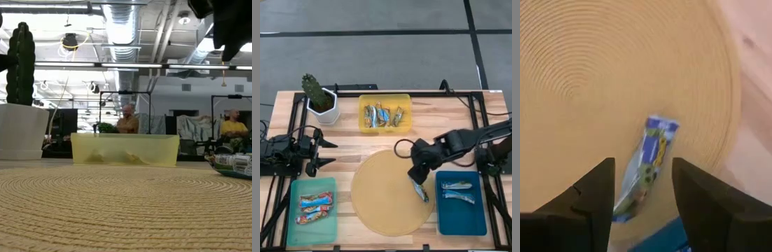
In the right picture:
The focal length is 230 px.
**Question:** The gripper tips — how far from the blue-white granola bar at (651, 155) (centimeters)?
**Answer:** approximately 13.4 cm

